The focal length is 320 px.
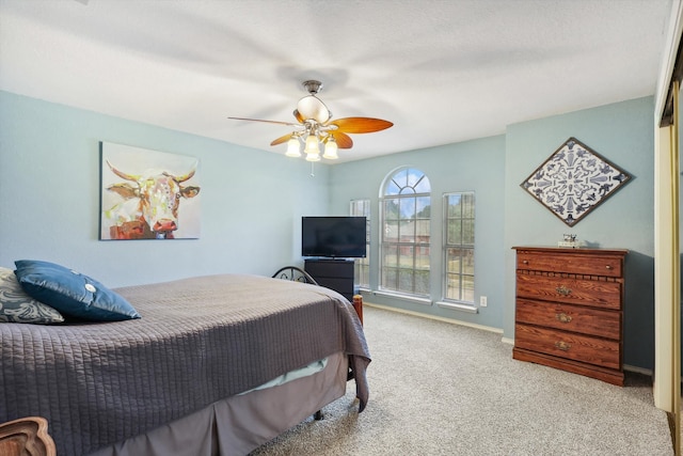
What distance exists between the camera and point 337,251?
479 cm

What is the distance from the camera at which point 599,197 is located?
2.93 metres

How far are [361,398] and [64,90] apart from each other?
3328mm

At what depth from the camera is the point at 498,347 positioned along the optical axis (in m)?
3.36

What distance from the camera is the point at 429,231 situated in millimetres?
4578

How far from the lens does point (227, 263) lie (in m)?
4.24

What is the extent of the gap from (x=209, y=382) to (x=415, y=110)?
273 centimetres

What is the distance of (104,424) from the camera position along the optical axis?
1.19 meters

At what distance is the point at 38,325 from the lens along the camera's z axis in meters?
1.32

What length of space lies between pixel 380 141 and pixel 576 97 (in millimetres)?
2077

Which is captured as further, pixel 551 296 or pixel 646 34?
pixel 551 296

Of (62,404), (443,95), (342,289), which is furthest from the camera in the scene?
(342,289)

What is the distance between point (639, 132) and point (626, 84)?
503 millimetres

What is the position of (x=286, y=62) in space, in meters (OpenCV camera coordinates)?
(-0.37, -1.11, 2.18)

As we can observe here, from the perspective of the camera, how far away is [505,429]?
1.98m

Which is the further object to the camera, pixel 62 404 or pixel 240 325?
pixel 240 325

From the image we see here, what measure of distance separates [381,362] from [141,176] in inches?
122

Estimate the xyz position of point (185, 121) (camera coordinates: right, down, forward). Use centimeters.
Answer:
(-165, -112, 341)

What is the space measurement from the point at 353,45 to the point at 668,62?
65.0 inches

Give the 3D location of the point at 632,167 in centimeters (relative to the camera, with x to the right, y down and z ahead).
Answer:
(250, -52, 279)

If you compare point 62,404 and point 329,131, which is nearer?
point 62,404

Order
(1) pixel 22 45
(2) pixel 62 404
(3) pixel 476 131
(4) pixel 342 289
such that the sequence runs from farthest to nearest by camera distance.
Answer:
(4) pixel 342 289 > (3) pixel 476 131 > (1) pixel 22 45 > (2) pixel 62 404

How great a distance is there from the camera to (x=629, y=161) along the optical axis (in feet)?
9.20
